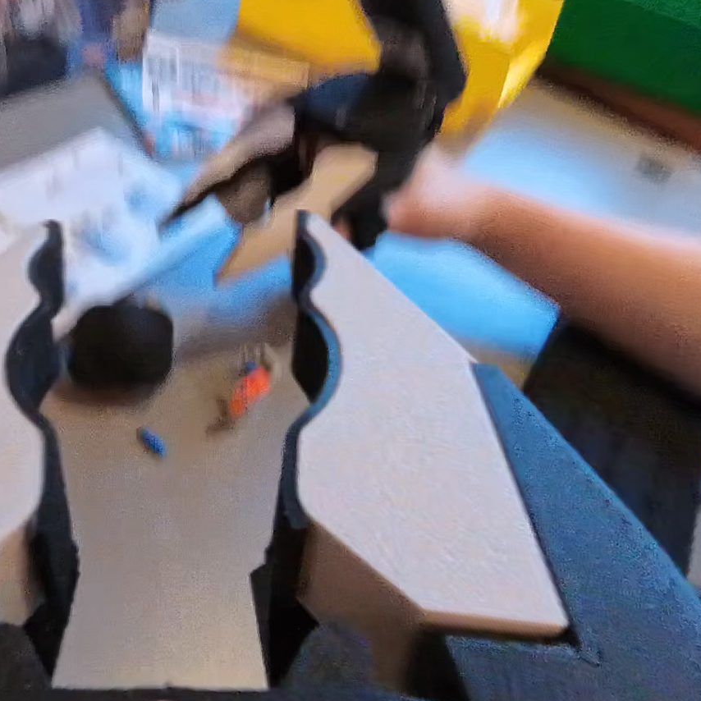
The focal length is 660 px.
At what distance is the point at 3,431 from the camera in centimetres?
7.5

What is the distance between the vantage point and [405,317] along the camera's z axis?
0.107 m

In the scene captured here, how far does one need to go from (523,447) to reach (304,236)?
56 mm

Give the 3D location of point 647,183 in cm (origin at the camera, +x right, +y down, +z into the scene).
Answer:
(28.0, -17.8, 74.8)

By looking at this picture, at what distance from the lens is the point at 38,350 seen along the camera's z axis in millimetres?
94

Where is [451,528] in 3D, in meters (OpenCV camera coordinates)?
(0.009, 0.018, 0.078)

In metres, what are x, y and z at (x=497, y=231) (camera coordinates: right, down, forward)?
(0.081, -0.076, 0.429)

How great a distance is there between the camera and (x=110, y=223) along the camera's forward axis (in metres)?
0.401

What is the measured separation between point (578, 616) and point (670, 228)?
2.257ft

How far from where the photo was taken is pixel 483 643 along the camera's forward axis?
0.225ft

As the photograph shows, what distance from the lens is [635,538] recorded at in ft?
0.267

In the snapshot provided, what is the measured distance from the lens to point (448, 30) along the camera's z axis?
0.344 metres

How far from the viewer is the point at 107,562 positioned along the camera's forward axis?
0.276 metres

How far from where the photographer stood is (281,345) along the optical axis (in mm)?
399
